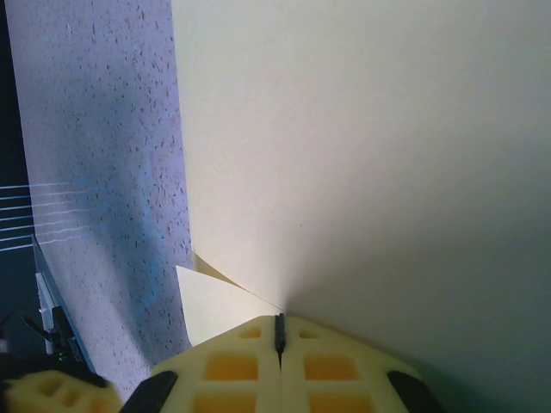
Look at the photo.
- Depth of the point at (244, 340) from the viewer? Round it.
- 8 centimeters
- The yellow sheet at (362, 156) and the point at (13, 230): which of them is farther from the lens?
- the point at (13, 230)
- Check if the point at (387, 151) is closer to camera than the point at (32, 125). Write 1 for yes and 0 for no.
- 1
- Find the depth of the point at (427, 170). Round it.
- 6 centimeters
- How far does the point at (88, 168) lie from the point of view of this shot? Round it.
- 24 centimeters
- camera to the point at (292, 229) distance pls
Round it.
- 9 centimeters
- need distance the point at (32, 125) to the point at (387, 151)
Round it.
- 49 centimeters
